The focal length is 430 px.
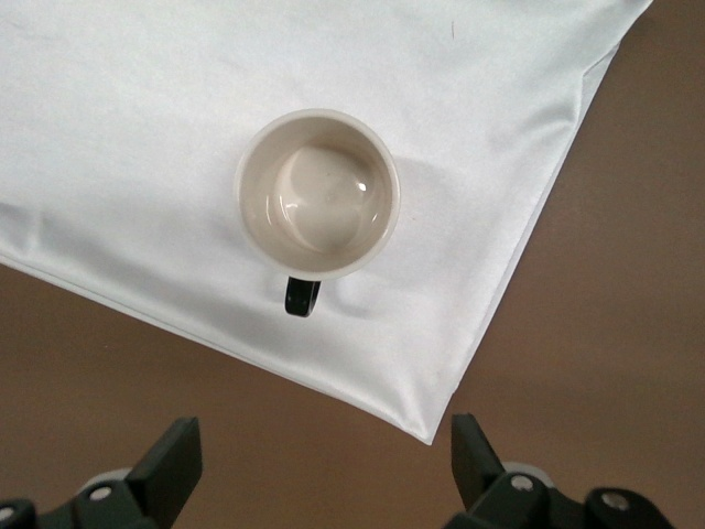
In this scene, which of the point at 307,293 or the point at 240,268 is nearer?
the point at 307,293

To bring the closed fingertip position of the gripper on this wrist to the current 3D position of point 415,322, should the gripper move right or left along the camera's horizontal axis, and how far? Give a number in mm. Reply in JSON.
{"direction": "right", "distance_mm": 57}

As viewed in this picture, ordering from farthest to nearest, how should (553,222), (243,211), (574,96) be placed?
(553,222)
(574,96)
(243,211)

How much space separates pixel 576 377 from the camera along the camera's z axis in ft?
1.101

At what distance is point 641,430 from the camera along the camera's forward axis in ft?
1.113

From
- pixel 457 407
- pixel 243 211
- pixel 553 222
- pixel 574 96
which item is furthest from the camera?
pixel 457 407

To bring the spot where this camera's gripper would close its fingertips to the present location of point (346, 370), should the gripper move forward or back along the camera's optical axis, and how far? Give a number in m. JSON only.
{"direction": "forward", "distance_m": 0.167}

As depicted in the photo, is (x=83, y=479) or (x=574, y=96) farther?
(x=83, y=479)

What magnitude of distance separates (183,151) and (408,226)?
0.589ft

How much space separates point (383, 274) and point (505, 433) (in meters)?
0.165

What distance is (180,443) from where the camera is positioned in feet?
0.434

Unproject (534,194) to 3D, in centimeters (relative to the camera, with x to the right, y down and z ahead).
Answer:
(13.1, -5.2, 31.1)

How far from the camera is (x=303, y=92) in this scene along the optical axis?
314mm

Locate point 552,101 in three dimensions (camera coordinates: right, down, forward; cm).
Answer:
(13.9, -11.5, 29.7)

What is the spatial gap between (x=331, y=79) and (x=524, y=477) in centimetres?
28.6

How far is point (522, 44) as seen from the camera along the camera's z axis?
0.297m

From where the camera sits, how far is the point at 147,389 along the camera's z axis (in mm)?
351

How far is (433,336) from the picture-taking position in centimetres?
32.7

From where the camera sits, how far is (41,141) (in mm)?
324

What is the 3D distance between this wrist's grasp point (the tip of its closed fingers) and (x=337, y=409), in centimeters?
19.1

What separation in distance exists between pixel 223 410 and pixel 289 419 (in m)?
0.055

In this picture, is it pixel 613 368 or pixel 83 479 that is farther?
pixel 83 479

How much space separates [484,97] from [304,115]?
144 millimetres

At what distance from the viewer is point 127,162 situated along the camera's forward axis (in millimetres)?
324

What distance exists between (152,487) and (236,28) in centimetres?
30.6

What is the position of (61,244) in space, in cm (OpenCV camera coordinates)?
(-22.9, -1.7, 32.9)

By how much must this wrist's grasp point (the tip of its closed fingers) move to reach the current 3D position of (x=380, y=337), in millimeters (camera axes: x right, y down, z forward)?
(31, -5, 165)
